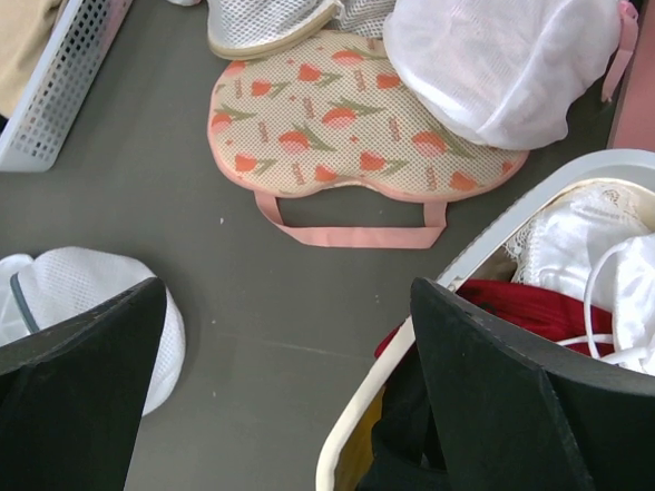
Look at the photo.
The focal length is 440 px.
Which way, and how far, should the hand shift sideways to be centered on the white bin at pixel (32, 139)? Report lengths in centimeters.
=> Left by 28.2 cm
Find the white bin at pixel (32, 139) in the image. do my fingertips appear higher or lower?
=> Lower
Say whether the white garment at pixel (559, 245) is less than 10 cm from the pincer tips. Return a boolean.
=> False
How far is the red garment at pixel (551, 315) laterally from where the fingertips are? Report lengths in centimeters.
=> Right by 13.8 cm
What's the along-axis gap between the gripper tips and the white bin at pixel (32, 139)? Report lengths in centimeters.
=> 29.3 cm
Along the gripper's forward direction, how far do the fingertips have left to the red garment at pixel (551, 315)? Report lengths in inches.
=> 1.2 in
